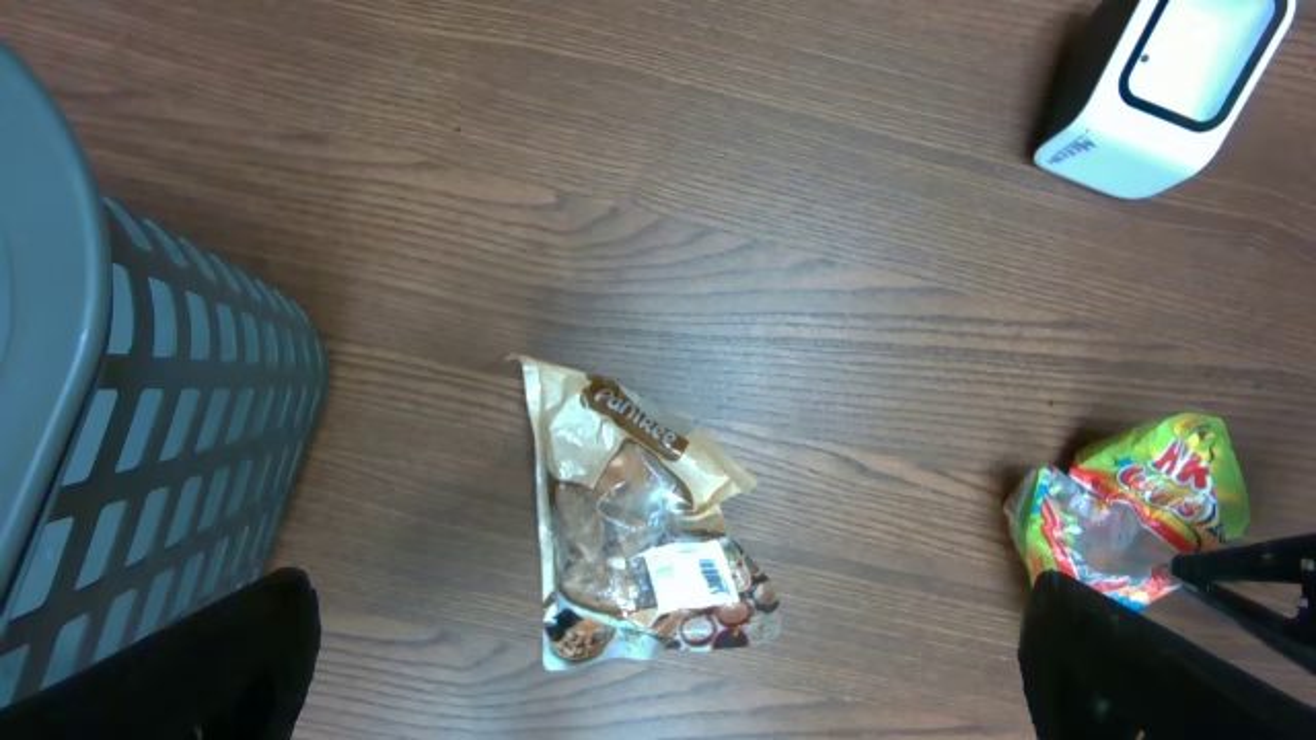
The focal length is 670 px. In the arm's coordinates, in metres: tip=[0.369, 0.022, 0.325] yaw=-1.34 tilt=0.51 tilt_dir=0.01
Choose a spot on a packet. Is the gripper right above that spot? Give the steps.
Packet: pixel (654, 586)
Spot straight below the gripper: (597, 447)
Error right in the image ≈ 0.034 m
Error up in the image ≈ -0.080 m
Image right, in the arm's axes = (cos(yaw), sin(yaw)) = (cos(-1.34), sin(-1.34)) = (0.229, -0.973)
Image up, in the arm's axes = (-sin(yaw), cos(yaw)) = (0.973, 0.229)
Move = error right · image right + error up · image up = 0.034 · (0.229, -0.973) + (-0.080) · (0.973, 0.229) = (-0.070, -0.051) m
Goal = tip + move = (0.369, 0.022) + (-0.070, -0.051) = (0.299, -0.029) m
Distance to move = √((-0.070)² + (-0.051)²) = 0.087 m
Lined up (within 0.02 m)? 0.087 ≥ 0.02, so no
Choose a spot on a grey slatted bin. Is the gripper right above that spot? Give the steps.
Grey slatted bin: pixel (161, 356)
Spot straight below the gripper: (597, 447)
Error right in the image ≈ -0.143 m
Error up in the image ≈ 0.042 m
Image right, in the arm's axes = (cos(yaw), sin(yaw)) = (cos(-1.34), sin(-1.34)) = (0.229, -0.973)
Image up, in the arm's axes = (-sin(yaw), cos(yaw)) = (0.973, 0.229)
Move = error right · image right + error up · image up = -0.143 · (0.229, -0.973) + 0.042 · (0.973, 0.229) = (0.008, 0.149) m
Goal = tip + move = (0.369, 0.022) + (0.008, 0.149) = (0.377, 0.171) m
Distance to move = √(0.008² + 0.149²) = 0.149 m
Lined up (within 0.02 m)? 0.149 ≥ 0.02, so no
